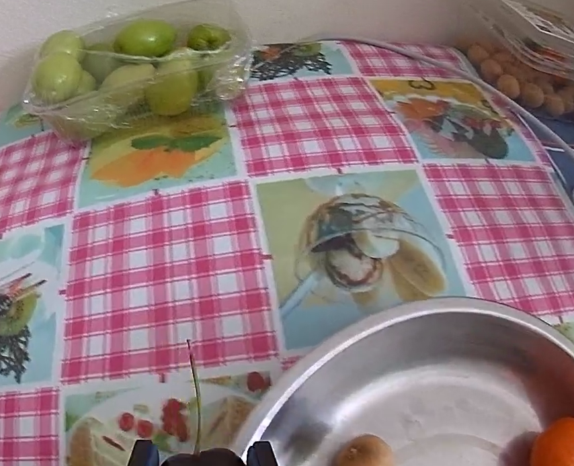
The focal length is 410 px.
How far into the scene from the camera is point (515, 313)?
7.38 inches

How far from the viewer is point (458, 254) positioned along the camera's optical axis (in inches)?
9.77

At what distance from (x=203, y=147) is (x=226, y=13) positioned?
162mm

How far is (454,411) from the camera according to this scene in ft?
0.62

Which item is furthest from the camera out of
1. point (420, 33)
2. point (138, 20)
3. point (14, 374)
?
point (420, 33)

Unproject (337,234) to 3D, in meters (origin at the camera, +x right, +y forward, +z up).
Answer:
(0.031, 0.253, 0.000)

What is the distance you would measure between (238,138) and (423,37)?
271 millimetres

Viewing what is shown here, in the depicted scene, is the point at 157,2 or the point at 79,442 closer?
the point at 79,442

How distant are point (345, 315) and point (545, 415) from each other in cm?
13.2

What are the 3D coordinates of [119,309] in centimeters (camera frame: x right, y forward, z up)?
(-9.7, 22.3, -4.3)

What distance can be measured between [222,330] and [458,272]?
0.484ft

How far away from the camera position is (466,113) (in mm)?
337

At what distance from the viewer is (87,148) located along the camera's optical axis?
315 mm

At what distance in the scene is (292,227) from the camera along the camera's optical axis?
256mm

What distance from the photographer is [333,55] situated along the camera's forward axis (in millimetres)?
386

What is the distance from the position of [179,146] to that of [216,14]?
0.519 feet

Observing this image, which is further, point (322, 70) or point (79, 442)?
point (322, 70)

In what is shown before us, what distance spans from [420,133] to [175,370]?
0.25 meters

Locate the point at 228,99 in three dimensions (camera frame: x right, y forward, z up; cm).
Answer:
(-4.1, 32.1, 10.9)

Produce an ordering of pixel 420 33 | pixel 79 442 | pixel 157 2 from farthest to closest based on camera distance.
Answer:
pixel 420 33 → pixel 157 2 → pixel 79 442

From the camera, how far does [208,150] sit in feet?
0.97

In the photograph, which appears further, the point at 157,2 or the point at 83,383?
the point at 157,2

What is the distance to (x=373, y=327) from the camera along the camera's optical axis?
0.594 ft
